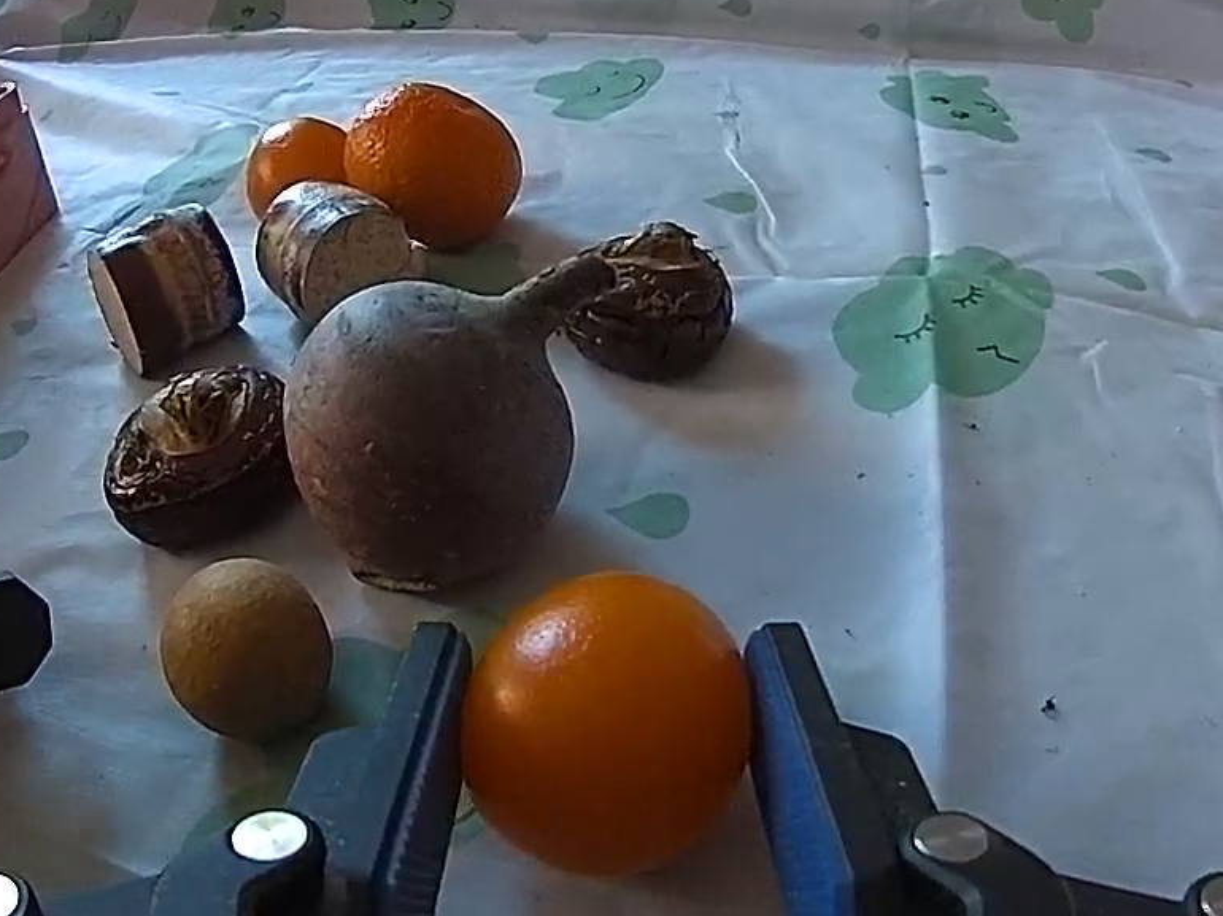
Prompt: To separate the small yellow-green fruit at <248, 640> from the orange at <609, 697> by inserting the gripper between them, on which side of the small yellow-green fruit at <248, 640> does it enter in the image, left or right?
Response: right

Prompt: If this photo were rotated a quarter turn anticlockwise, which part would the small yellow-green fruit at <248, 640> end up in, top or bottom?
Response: bottom

